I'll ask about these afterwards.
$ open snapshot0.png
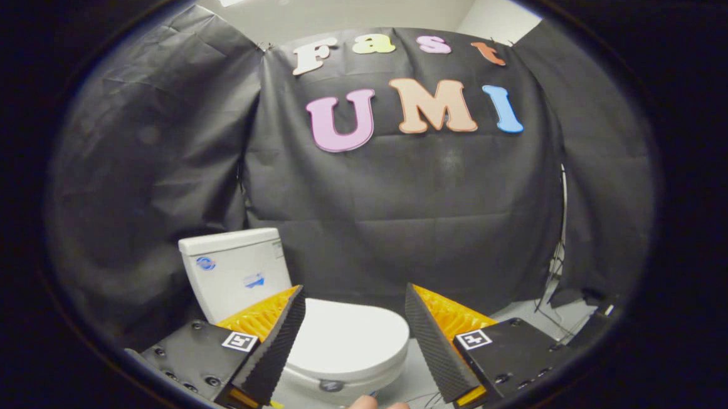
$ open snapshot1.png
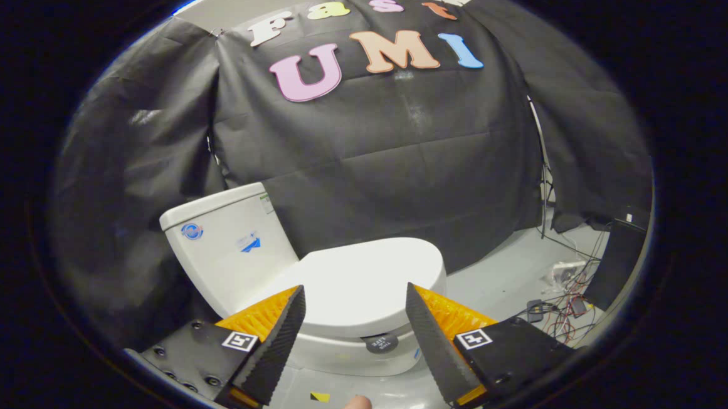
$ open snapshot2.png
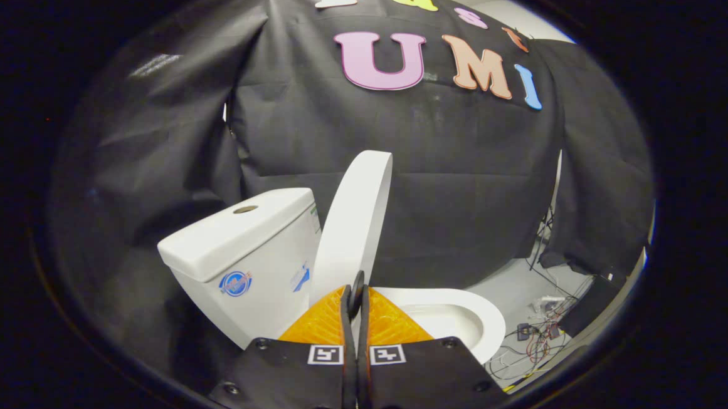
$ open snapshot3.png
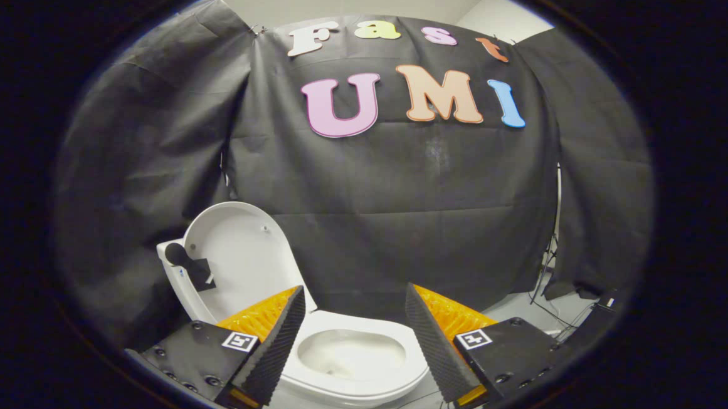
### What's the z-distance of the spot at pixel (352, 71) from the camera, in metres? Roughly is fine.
About 0.64 m.

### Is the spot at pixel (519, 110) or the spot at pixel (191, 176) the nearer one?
The spot at pixel (191, 176).

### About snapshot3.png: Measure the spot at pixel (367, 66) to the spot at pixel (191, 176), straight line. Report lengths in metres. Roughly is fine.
About 0.79 m.

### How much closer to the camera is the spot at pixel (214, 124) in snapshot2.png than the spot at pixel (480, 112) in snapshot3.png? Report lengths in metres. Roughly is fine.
0.24 m.

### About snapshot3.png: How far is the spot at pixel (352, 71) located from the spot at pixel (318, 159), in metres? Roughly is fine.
About 0.44 m.

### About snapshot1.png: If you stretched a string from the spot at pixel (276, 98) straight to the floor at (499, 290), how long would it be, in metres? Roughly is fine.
About 1.27 m.

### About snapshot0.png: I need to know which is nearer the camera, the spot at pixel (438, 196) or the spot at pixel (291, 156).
The spot at pixel (438, 196).

